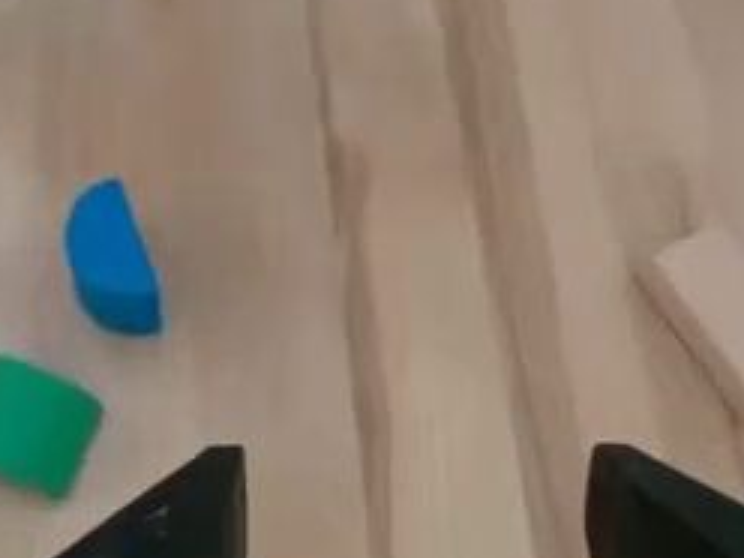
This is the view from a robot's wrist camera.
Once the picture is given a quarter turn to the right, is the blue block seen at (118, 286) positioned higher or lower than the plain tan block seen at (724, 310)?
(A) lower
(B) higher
B
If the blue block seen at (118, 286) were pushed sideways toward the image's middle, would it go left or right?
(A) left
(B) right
B
